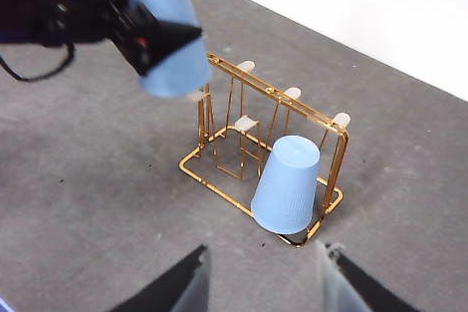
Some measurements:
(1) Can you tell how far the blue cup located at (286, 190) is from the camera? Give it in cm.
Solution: 52.2 centimeters.
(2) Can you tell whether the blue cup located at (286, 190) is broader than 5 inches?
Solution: No
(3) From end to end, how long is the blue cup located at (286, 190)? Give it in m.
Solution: Approximately 0.121 meters.
